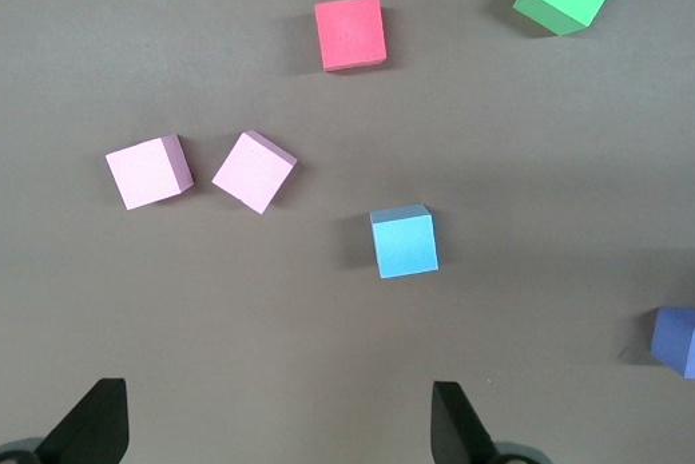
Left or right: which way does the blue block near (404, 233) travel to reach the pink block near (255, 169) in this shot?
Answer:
left
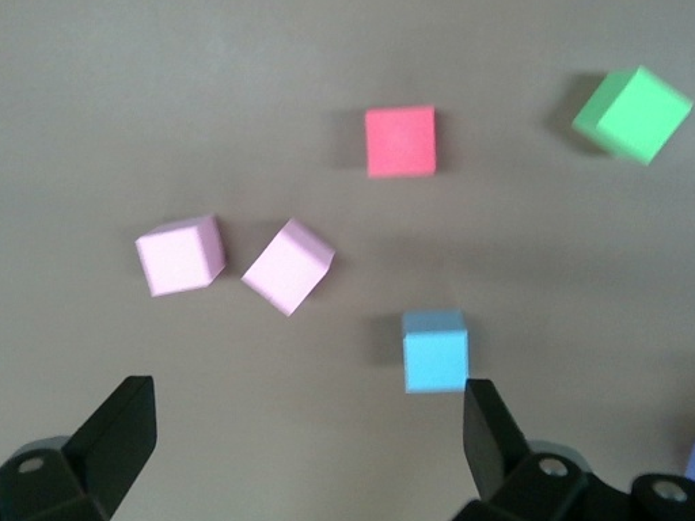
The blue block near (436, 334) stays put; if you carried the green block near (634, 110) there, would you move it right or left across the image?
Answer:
left
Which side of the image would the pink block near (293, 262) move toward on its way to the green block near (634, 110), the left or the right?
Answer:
right
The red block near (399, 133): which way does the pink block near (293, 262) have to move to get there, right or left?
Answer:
right
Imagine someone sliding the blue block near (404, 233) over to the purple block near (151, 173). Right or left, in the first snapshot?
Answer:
left
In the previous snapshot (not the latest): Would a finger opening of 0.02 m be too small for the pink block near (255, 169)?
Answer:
yes
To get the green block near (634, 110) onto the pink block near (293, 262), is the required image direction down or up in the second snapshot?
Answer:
down
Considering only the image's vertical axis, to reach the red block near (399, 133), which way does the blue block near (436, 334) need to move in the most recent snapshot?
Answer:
up
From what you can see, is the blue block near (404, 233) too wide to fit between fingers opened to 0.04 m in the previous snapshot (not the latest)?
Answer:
yes
